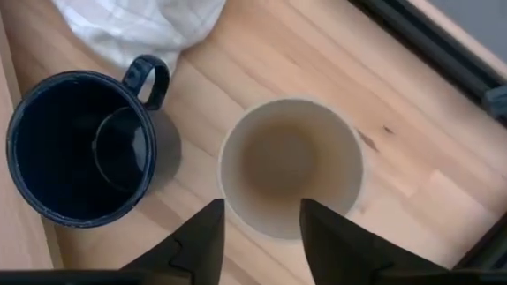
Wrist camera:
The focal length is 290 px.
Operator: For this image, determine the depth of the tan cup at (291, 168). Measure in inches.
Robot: 10 inches
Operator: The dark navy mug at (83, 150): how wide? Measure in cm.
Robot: 10 centimetres
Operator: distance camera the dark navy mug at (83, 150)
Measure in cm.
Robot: 25 centimetres
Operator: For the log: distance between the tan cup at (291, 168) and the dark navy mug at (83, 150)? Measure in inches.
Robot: 7 inches
